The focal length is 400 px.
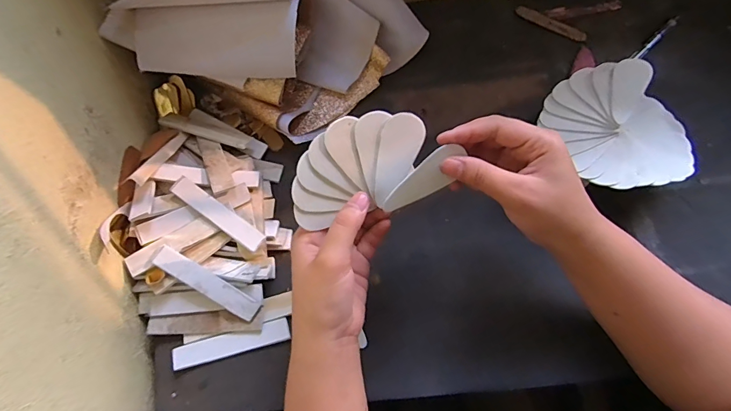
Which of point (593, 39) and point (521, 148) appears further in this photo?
point (593, 39)

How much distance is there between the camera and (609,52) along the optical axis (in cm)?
46.1

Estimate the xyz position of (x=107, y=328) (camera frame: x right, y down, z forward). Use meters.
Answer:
(-0.221, 0.105, 0.344)

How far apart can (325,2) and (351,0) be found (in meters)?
0.029

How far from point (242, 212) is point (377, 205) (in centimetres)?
16.0

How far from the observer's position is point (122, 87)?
416 millimetres

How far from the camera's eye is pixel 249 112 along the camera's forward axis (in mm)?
449

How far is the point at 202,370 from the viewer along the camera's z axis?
368mm

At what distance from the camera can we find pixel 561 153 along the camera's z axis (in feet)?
0.901

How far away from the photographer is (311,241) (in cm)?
30.5

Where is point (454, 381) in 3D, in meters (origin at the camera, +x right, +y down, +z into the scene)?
(0.080, 0.158, 0.359)

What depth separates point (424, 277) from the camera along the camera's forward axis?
39.2 cm

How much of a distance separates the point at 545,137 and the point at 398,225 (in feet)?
0.555

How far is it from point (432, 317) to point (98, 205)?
0.318m

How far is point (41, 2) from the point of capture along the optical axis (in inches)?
12.72

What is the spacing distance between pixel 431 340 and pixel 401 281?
0.061 m

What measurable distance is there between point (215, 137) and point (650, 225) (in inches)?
17.71

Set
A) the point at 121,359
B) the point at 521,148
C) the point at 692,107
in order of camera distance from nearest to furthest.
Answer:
1. the point at 521,148
2. the point at 121,359
3. the point at 692,107

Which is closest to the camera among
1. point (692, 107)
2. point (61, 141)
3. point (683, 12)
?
point (61, 141)

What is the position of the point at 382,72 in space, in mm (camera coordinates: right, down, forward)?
(19, -151, 455)

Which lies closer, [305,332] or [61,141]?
[305,332]

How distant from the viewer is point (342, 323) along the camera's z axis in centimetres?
28.4

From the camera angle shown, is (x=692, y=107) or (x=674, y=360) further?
(x=692, y=107)
